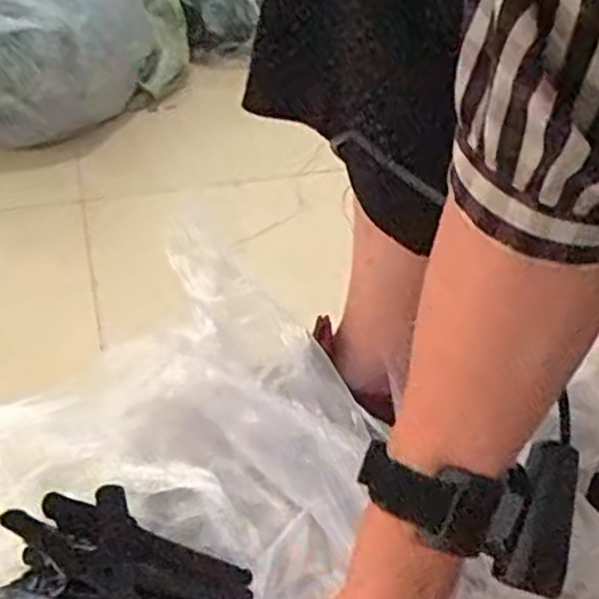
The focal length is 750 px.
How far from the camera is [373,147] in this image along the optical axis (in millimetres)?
413

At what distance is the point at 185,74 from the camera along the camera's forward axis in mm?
891

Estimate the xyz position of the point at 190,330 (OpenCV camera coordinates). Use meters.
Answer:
(-0.061, 0.018, 0.425)

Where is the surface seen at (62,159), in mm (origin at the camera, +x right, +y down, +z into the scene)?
(-244, -142, 810)

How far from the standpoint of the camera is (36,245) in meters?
0.750

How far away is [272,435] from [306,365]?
0.046 m

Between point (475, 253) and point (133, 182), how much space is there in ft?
1.797

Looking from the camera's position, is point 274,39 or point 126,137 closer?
point 274,39

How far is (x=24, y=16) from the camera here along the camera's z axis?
0.734 meters

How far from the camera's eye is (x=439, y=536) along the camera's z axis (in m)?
0.305

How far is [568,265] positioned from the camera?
0.947 ft

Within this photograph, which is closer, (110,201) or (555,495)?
(555,495)

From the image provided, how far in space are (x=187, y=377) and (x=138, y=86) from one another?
0.533 meters

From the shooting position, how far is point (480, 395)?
0.300m

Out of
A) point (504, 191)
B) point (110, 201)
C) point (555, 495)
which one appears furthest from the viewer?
point (110, 201)

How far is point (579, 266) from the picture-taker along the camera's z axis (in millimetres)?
290

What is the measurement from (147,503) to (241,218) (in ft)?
1.175

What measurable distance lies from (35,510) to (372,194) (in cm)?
27.7

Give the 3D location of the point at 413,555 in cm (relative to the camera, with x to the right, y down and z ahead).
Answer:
(4.8, 10.6, 30.3)

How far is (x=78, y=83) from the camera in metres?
0.790

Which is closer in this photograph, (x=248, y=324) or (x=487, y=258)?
(x=487, y=258)

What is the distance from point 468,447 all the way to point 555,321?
61 mm

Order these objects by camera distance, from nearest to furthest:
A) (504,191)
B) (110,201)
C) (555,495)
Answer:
(504,191) → (555,495) → (110,201)
